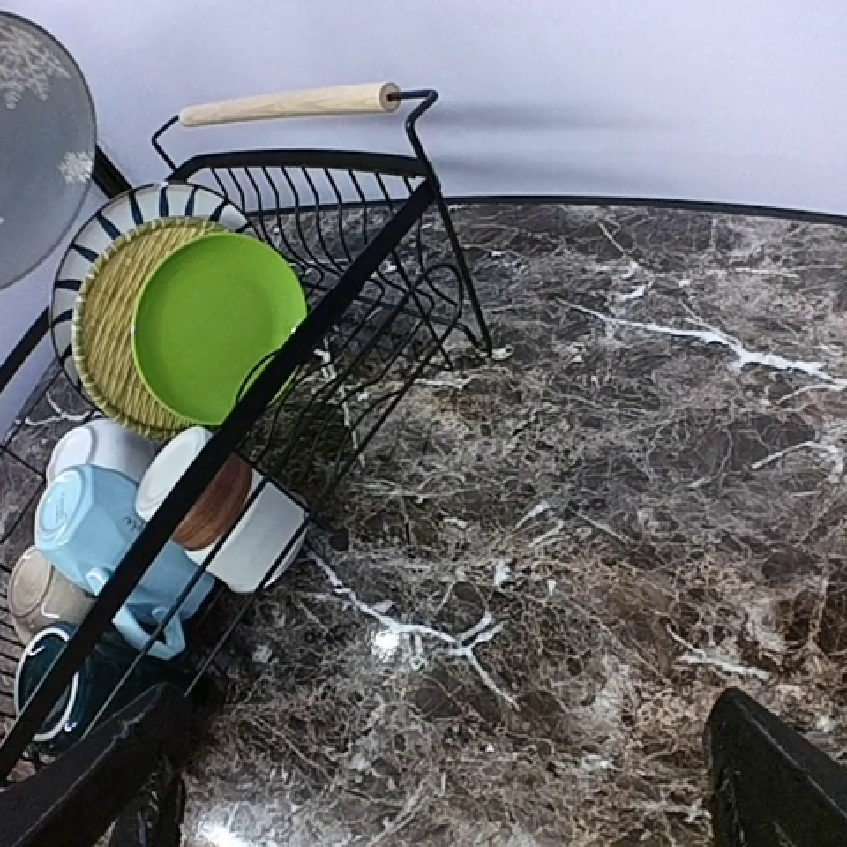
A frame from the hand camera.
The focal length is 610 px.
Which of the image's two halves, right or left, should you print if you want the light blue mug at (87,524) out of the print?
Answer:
right
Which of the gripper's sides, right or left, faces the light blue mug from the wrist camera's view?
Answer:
left
